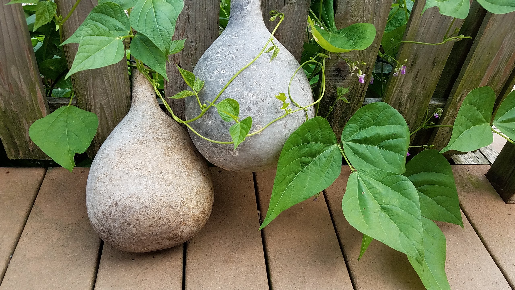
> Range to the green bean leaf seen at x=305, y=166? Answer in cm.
72.7 cm
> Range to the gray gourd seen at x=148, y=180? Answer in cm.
71.8 cm
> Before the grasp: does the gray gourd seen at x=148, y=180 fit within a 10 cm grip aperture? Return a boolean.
False
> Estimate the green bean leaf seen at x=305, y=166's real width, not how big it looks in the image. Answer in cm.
9.1 cm
